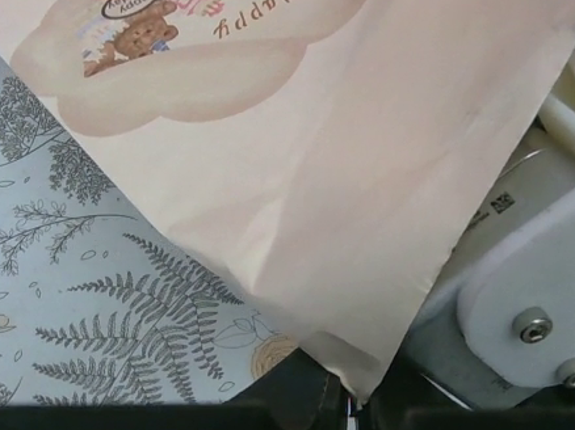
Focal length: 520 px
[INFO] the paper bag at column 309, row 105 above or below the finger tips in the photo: above
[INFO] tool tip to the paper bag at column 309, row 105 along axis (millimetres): 8
